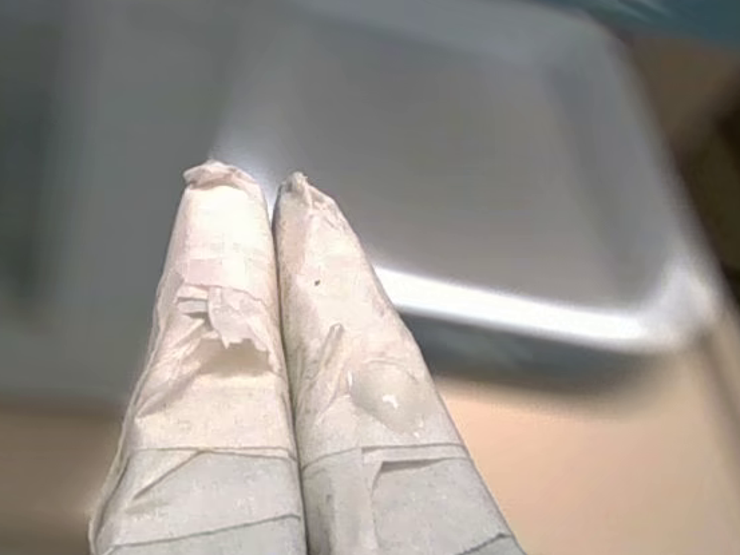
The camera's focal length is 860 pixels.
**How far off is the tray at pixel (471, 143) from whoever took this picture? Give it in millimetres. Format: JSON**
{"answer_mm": 737}

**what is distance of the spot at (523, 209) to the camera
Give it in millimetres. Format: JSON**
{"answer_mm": 710}

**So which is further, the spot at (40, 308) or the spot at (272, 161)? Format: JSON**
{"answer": "spot at (272, 161)"}

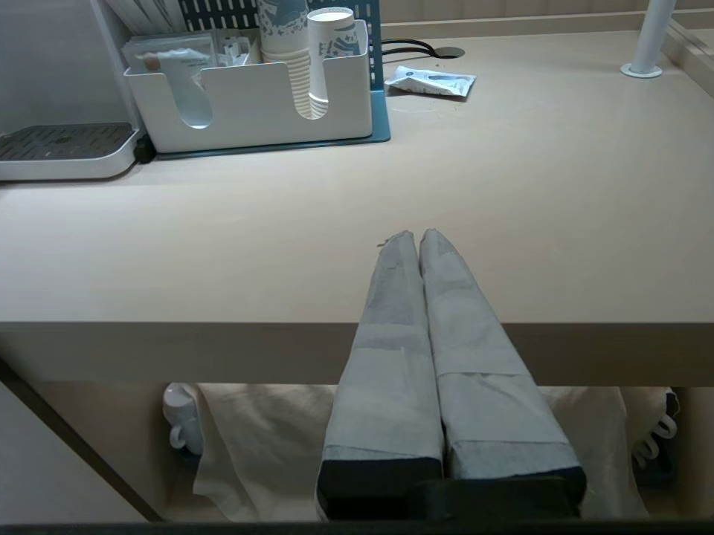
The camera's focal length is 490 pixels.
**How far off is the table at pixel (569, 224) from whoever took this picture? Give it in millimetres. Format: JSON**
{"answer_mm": 468}

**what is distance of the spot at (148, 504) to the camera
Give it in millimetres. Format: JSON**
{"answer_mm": 751}

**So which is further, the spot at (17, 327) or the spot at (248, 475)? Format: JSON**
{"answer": "spot at (248, 475)"}

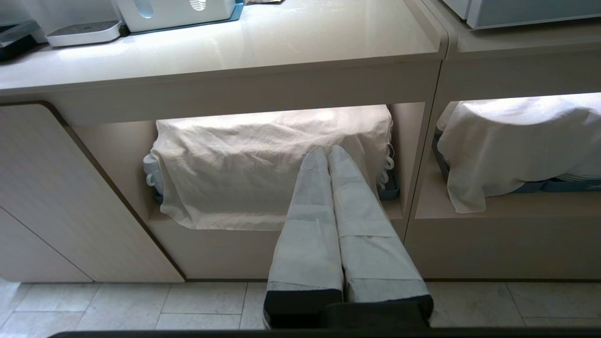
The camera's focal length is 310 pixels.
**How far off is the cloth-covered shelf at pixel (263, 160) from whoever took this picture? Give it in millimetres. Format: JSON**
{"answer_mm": 913}

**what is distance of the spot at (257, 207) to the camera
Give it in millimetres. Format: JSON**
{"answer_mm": 969}

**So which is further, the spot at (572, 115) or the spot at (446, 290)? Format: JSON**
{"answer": "spot at (446, 290)"}

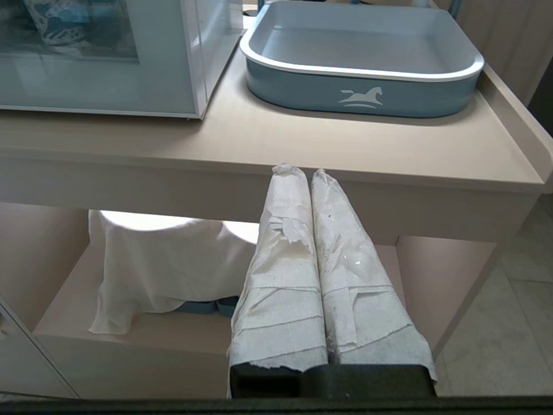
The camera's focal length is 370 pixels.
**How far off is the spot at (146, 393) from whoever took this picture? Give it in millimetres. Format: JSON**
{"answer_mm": 960}

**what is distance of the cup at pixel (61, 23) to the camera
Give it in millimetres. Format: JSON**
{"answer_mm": 411}

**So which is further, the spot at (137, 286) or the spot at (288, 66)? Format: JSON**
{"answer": "spot at (137, 286)"}

